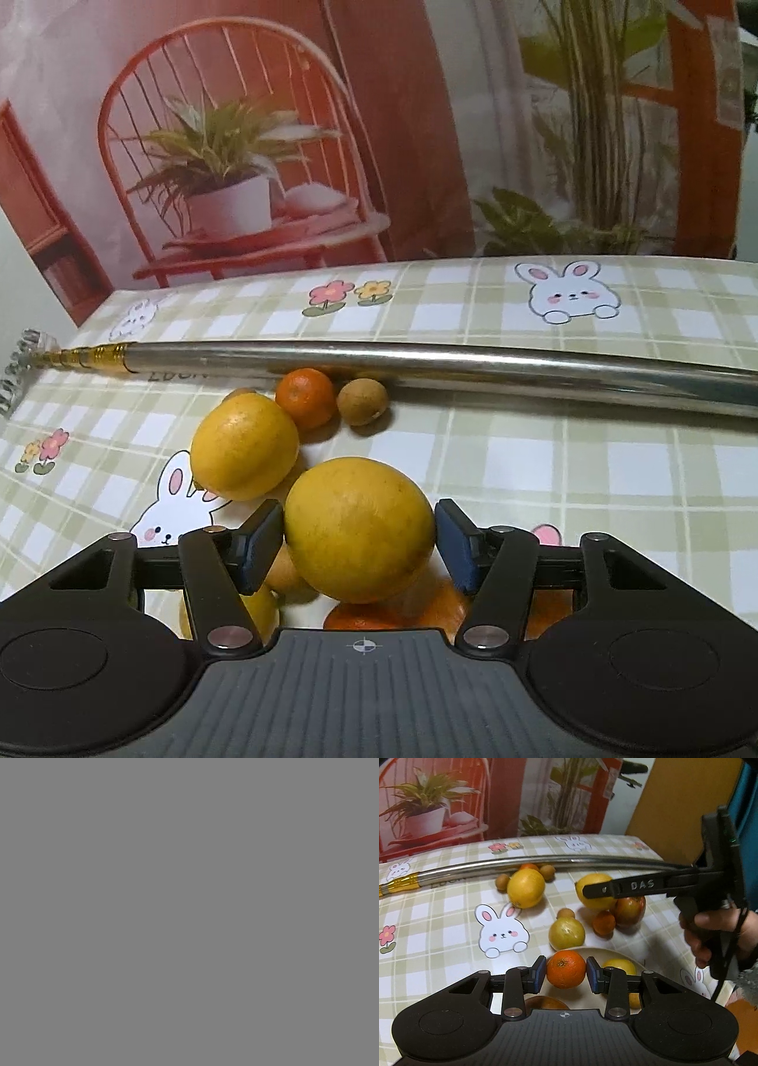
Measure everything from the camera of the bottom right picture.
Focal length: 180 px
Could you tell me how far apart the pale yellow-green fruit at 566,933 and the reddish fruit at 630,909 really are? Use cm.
My estimate is 11 centimeters.

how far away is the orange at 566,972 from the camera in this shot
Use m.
It's about 0.13 meters away.

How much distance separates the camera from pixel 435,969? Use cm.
I'd estimate 17 centimeters.

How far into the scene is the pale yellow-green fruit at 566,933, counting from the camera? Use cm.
The depth is 21 centimeters.

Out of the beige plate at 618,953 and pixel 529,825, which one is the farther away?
It would be pixel 529,825.

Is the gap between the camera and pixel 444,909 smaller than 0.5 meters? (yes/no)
yes

